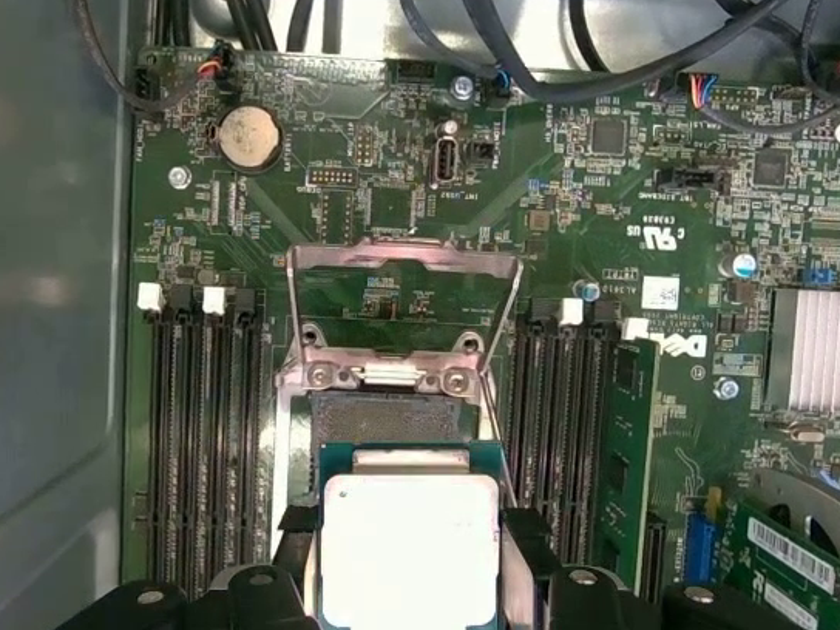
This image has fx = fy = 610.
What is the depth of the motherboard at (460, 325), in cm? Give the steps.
True size ≈ 23.7 cm
Opposite edges: (128, 322), (823, 329)
Size in pixels = √((823 − 128)² + (329 − 322)²) = 695 px
Depth = focal length × true size / size in pixels = 610 × 23.7 / 695 = 20.8 cm
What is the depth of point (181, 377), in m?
0.212
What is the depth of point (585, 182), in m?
0.214
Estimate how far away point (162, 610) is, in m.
0.097
